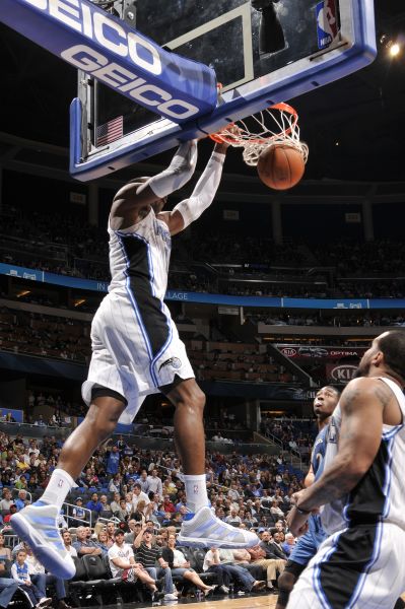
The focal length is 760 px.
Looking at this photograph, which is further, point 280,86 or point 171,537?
point 171,537

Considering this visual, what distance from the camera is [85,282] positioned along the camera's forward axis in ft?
86.6

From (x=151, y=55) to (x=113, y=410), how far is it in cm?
179

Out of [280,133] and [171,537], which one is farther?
[171,537]

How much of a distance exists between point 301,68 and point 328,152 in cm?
2751

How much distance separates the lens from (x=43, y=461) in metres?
15.1

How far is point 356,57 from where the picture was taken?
351 cm

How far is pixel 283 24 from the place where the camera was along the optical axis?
392cm

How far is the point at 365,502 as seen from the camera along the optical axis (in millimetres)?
2775

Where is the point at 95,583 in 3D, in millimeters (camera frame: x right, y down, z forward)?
(-1347, 3522, 9586)

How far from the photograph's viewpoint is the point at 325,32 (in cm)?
365

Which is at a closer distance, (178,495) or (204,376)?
(178,495)

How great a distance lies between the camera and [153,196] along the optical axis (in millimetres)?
3814

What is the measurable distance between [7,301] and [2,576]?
1744cm

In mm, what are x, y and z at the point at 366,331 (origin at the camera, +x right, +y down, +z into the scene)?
(6626, 1084, 30562)

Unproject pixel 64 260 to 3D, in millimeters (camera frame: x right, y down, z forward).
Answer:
(-4909, -1570, 26969)

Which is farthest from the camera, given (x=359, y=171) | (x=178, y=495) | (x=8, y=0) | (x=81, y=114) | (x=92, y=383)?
(x=359, y=171)

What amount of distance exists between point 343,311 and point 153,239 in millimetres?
28823

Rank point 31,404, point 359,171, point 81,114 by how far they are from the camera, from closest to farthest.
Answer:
point 81,114 < point 31,404 < point 359,171

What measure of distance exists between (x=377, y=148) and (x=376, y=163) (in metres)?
1.24

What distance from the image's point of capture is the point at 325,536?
5.18m

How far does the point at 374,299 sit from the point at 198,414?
2803 centimetres

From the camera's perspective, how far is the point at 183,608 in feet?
26.8
